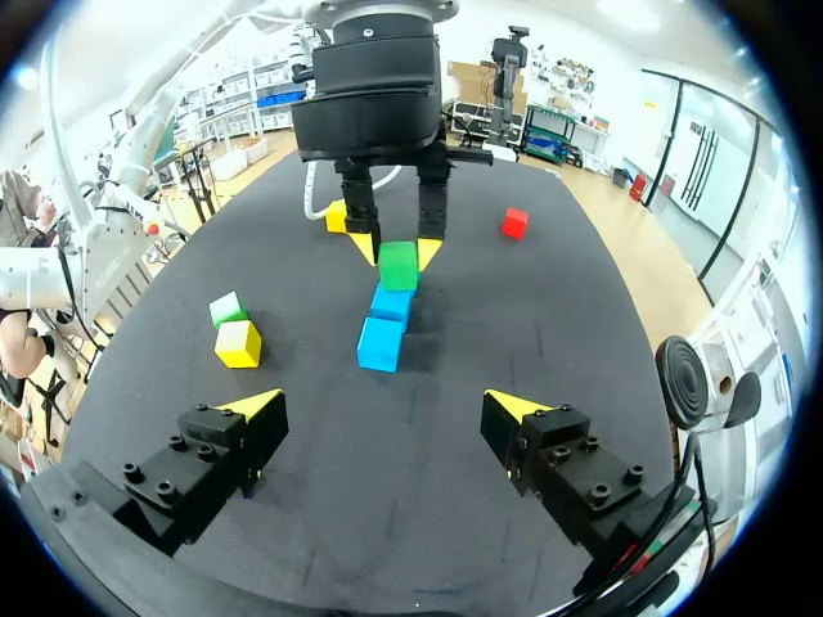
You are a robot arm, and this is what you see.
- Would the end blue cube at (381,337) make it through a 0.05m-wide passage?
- Yes.
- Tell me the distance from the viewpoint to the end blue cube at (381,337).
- 0.202m.
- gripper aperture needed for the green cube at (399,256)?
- 0.030m.
